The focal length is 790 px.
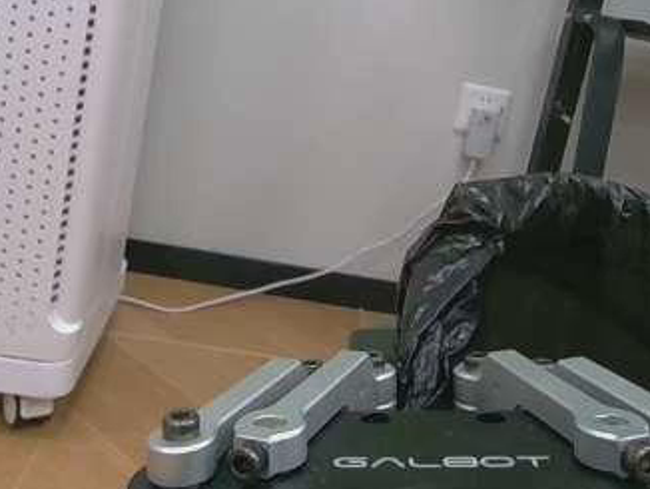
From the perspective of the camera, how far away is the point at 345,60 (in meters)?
1.284

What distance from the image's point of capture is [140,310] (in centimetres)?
125.7

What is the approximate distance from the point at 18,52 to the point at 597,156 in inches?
28.87

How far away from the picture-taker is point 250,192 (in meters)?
1.355

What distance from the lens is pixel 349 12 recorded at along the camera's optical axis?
125.8cm

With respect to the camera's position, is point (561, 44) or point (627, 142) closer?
point (561, 44)

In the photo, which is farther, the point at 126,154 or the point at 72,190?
the point at 126,154

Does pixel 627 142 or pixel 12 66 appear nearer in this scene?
pixel 12 66

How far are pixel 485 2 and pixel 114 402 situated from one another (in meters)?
0.830

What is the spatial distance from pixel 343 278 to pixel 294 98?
0.331 meters

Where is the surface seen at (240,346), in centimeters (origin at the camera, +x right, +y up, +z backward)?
(-12.4, -14.9, -120.4)

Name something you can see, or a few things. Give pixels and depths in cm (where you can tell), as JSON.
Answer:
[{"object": "white cable", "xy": [314, 276]}, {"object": "wall socket", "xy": [481, 116], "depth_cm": 129.5}]

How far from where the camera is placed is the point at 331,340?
128.3 centimetres

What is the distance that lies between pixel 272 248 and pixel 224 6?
420 mm

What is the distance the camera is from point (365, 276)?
4.620 ft

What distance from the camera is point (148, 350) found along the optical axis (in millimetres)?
1148

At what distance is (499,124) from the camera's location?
51.95 inches

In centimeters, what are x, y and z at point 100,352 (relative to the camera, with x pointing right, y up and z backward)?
(-30.5, -14.5, -111.6)
